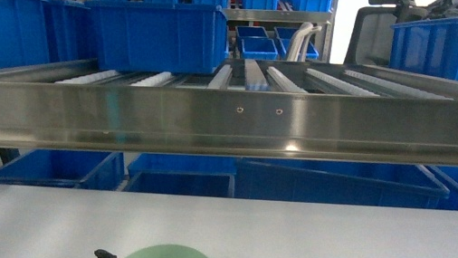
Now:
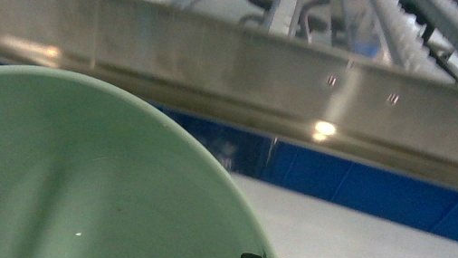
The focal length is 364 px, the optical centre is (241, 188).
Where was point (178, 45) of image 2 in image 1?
[144, 109]
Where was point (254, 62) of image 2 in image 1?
[191, 108]
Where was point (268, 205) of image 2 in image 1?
[226, 209]
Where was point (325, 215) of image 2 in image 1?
[268, 207]
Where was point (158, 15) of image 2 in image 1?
[130, 94]
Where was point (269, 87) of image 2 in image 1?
[204, 121]
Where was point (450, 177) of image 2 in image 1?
[332, 152]
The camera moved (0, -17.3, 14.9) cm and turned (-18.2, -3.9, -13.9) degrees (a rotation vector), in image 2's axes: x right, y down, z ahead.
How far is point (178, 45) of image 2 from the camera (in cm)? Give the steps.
In image 1: (144, 109)
Lens distortion: small
With the camera's turn undone = (144, 109) rotated by (18.2, 3.9, 13.9) degrees = (198, -45)
Parallax in y = -45 - 45 = -90 px
Pixels from centre = -45 - 188 = -233 px
Depth = (focal length * move down - pixels from centre * move ahead) / parallax = (364 * (-17.3) - (-233) * 14.9) / (-90) = (-6297.2 - (-3471.7)) / (-90) = -2825.5 / (-90) = 31.4 cm
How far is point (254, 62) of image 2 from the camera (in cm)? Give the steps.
In image 1: (191, 108)
Lens distortion: small
With the camera's turn undone = (191, 108) rotated by (18.2, 3.9, 13.9) degrees = (250, -34)
Parallax in y = -34 - 62 = -96 px
Pixels from centre = -34 - 188 = -222 px
Depth = (focal length * move down - pixels from centre * move ahead) / parallax = (364 * (-17.3) - (-222) * 14.9) / (-96) = (-6297.2 - (-3307.8)) / (-96) = -2989.4 / (-96) = 31.1 cm
